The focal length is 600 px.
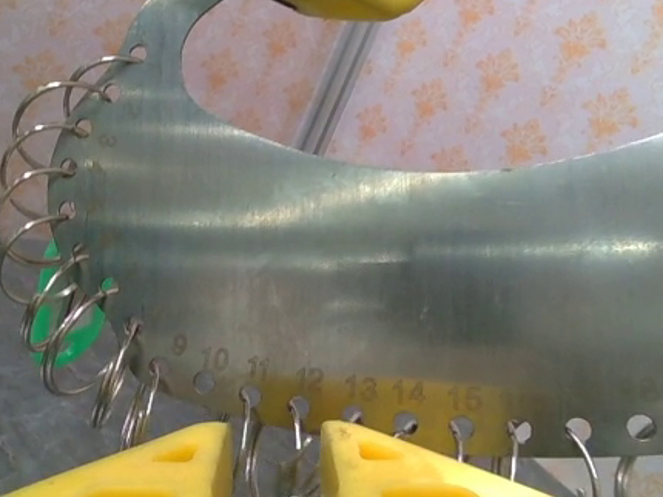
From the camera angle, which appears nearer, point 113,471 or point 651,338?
point 113,471

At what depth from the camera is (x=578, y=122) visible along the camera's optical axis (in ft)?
2.181

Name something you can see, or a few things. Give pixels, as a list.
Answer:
- keyring (252, 459)

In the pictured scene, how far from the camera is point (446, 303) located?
11.1 cm

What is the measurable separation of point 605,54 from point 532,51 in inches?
3.16

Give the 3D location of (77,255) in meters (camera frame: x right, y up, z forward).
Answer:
(-0.052, -0.001, 0.120)

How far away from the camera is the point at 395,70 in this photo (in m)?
0.829

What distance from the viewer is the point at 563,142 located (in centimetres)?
67.5

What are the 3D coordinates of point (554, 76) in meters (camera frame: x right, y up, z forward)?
(0.247, 0.192, 0.685)

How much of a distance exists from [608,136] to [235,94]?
1.454 feet

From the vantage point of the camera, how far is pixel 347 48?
84.7 centimetres

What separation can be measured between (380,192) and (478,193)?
1.8 centimetres

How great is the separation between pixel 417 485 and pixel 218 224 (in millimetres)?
64

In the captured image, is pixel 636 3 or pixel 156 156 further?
pixel 636 3

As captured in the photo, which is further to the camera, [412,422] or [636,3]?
[636,3]

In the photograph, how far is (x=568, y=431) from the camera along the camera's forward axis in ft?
0.353

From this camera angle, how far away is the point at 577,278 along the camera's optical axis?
0.108 metres

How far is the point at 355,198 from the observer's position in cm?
11.5
